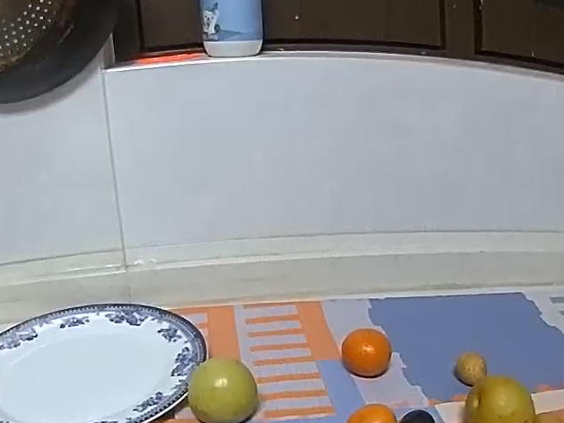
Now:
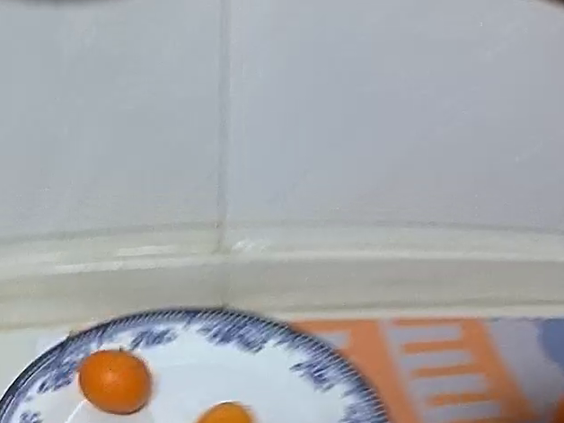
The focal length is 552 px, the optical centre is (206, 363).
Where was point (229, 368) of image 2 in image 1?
[117, 334]
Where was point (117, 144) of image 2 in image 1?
[51, 200]
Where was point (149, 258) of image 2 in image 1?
[77, 273]
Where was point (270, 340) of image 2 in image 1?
[147, 318]
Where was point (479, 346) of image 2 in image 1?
[309, 318]
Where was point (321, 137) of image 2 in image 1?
[180, 183]
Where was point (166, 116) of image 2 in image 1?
[78, 180]
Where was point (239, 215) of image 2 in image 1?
[133, 241]
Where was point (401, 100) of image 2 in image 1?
[231, 150]
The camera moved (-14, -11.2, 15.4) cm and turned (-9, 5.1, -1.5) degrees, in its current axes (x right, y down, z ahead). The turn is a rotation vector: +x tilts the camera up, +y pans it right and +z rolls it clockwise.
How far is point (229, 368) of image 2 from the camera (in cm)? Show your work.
Same point in image 1: (117, 334)
Lens distortion: small
With the camera's turn undone = (117, 334) rotated by (9, -5.1, 1.5) degrees = (65, 241)
Shift in x = 65 - 229 = -164 px
Pixels from centre = 65 - 206 = -141 px
Depth = (focal length · move right - pixels from centre · move ahead) / shift = (552 · (-14) - (-141) · 15.4) / (-164) = (-7728 - (-2171.4)) / (-164) = -5556.6 / (-164) = 33.9 cm
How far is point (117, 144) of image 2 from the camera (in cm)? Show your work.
Same point in image 1: (51, 200)
Lens distortion: too large to triangulate
Depth by eye ≈ 32.2 cm
